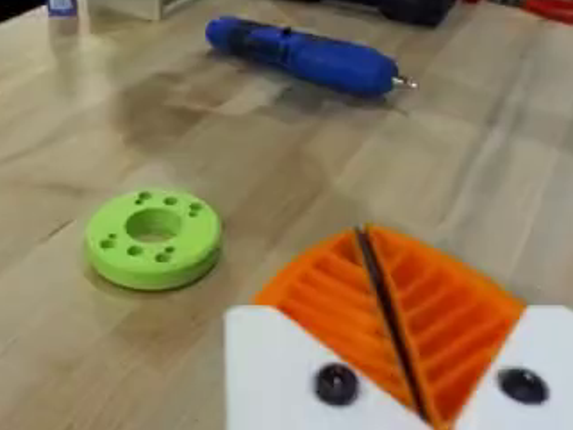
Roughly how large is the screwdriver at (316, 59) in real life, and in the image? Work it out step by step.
Physical size ≈ 22.1 cm
Edges: (205, 31), (415, 84)
Apparent size = √((415 - 205)² + (84 - 31)²) = 217 px
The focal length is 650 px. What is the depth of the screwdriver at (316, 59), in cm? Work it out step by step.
Depth = focal length · physical size / apparent size = 650 · 22.1 / 217 = 66.2 cm
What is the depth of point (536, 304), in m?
0.41
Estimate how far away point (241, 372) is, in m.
0.14
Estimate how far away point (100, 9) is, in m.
0.80
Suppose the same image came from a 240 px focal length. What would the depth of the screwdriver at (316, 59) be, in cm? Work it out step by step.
Depth = focal length · physical size / apparent size = 240 · 22.1 / 217 = 24.4 cm
